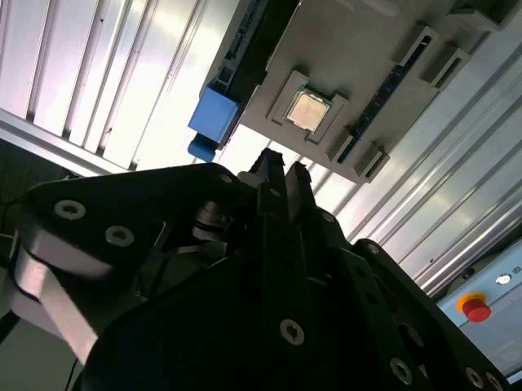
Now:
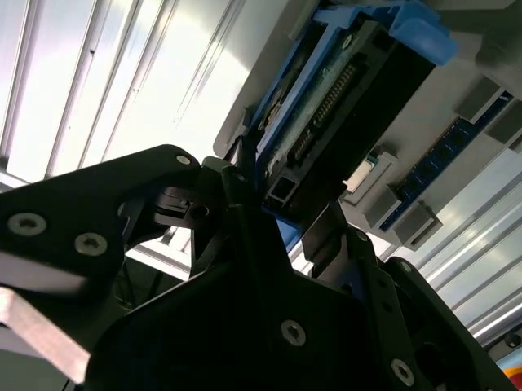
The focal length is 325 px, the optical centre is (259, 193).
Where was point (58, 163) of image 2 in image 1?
[74, 118]
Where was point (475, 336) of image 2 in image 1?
[438, 274]
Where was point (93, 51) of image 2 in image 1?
[102, 20]
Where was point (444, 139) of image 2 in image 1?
[385, 83]
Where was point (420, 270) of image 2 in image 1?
[382, 208]
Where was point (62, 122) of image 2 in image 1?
[78, 80]
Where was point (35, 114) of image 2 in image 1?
[57, 73]
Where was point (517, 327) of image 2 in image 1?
[471, 262]
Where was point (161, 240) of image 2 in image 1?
hidden
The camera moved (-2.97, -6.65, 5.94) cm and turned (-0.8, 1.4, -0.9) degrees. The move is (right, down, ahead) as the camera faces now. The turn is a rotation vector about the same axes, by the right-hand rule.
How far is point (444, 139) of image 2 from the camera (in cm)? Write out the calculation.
In image 1: (385, 83)
Lens distortion: small
With the camera's turn undone = (385, 83) rotated by (0.8, -1.4, 0.9) degrees = (378, 81)
Parallax in x = 378 − 444 = -66 px
Pixels from centre = 378 − 259 = 119 px
Depth = (focal length × move right − pixels from centre × move ahead) ÷ parallax = (325 × (-2.97) − 119 × 5.94) ÷ (-66) = (-965.25 − 706.86) ÷ (-66) = -1672.11 ÷ (-66) = 25.3 cm
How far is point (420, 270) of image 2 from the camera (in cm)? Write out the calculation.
In image 1: (382, 208)
Lens distortion: small
With the camera's turn undone = (382, 208) rotated by (0.8, -1.4, 0.9) degrees = (373, 205)
Parallax in y = 205 − 270 = -65 px
Pixels from centre = 205 − 193 = 12 px
Depth = (focal length × move down − pixels from centre × move ahead) ÷ parallax = (325 × (-6.65) − 12 × 5.94) ÷ (-65) = (-2161.25 − 71.28) ÷ (-65) = -2232.53 ÷ (-65) = 34.3 cm
